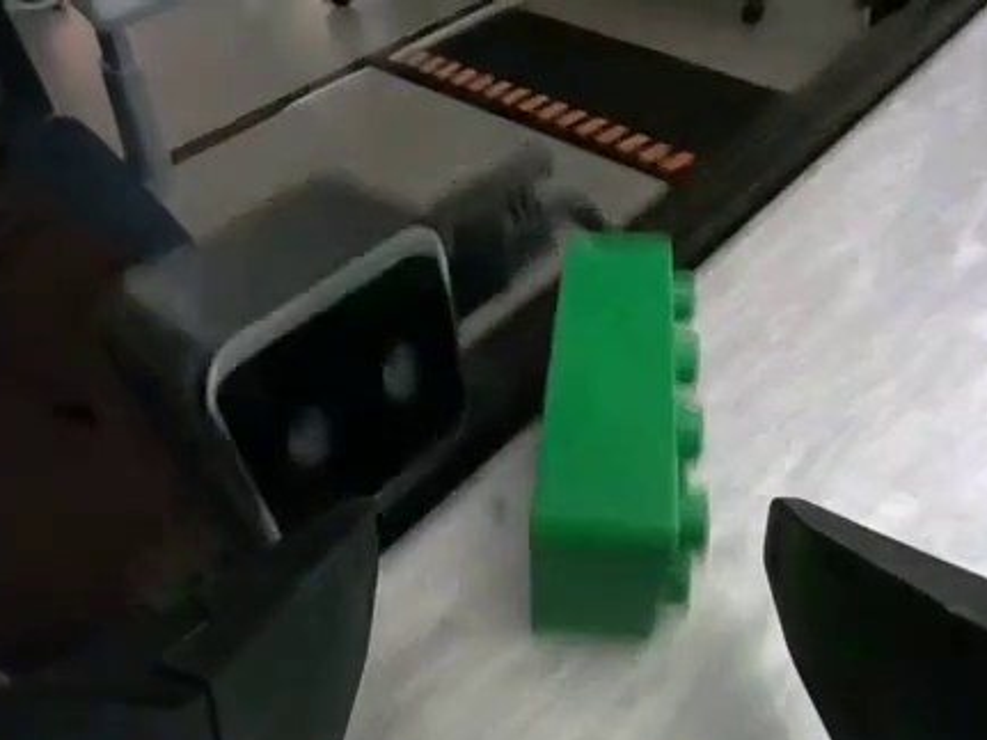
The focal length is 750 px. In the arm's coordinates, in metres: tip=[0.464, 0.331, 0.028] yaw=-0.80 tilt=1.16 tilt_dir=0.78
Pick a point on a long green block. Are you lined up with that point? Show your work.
Long green block: at (608, 436)
Spot straight below the gripper: (564, 542)
Gap right in the image ~ 0.007 m
Gap up in the image ~ 0.011 m
Image right, in the arm's axes = (cos(yaw), sin(yaw)) = (cos(-0.80), sin(-0.80)) = (0.697, -0.717)
Image up, in the arm's axes = (-sin(yaw), cos(yaw)) = (0.717, 0.697)
Move = gap right * image right + gap up * image up = 0.007 * (0.697, -0.717) + 0.011 * (0.717, 0.697) = (0.013, 0.003) m
Goal = tip + move = (0.464, 0.331) + (0.013, 0.003) = (0.477, 0.334) m
Distance to move = sqrt(0.013**2 + 0.003**2) = 0.013 m
Lined up (within 0.02 m)? 0.013 < 0.02, so yes
